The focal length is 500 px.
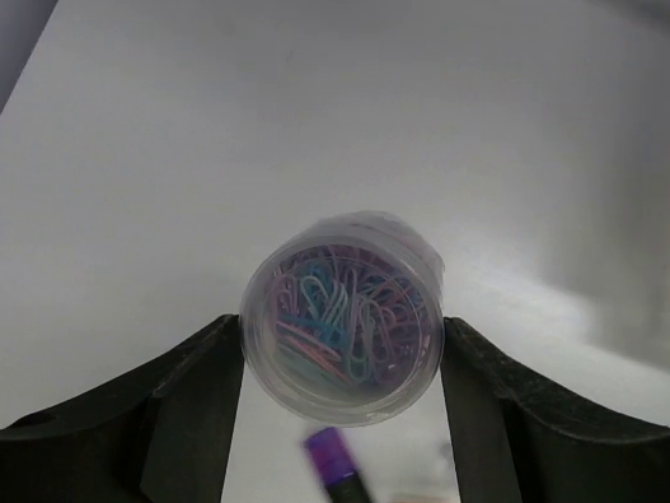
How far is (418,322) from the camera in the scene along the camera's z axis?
141mm

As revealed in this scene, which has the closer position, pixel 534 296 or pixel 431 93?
pixel 534 296

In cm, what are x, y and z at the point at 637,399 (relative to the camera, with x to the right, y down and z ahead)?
(21.4, 10.4, 33.4)

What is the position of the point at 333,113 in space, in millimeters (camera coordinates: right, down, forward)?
(-1, -101, 371)

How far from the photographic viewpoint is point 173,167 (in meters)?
0.369

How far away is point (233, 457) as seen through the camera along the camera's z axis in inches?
13.30

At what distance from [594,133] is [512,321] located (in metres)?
0.154

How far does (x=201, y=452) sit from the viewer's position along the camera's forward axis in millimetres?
109

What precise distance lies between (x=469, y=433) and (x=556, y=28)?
0.368m

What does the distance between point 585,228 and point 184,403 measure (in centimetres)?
33.4

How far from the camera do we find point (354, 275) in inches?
5.74

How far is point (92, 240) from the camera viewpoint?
1.191 feet

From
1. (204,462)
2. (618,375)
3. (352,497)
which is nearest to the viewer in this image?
(204,462)

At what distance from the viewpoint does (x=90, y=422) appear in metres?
0.074

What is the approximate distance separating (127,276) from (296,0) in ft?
0.788

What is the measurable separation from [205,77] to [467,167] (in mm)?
205

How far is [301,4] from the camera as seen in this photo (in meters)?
0.384

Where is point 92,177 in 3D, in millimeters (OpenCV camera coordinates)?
(-175, -53, 370)

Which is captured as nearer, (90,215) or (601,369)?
(601,369)

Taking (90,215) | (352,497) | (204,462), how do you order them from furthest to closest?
(90,215), (352,497), (204,462)

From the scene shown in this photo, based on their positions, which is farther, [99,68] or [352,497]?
[99,68]

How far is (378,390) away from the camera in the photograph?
0.464ft

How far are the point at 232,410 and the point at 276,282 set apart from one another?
0.038 m
